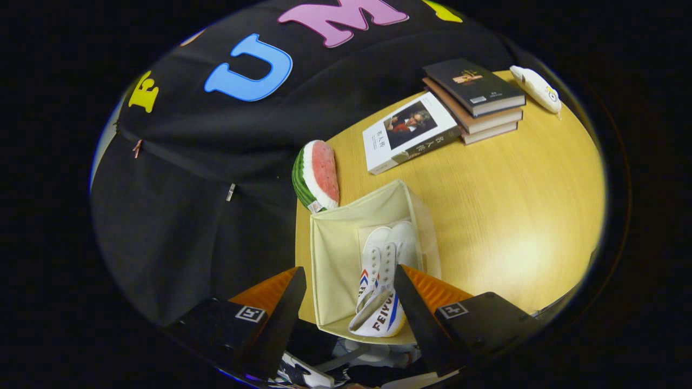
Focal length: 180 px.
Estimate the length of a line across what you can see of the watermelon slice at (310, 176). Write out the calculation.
True size: about 14.2 cm
Endpoints: (292, 179), (336, 174)
Apparent size = sqrt((336 - 292)^2 + (179 - 174)^2) = 44 px
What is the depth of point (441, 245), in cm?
33.6
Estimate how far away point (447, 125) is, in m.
0.314
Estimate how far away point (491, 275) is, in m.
0.238
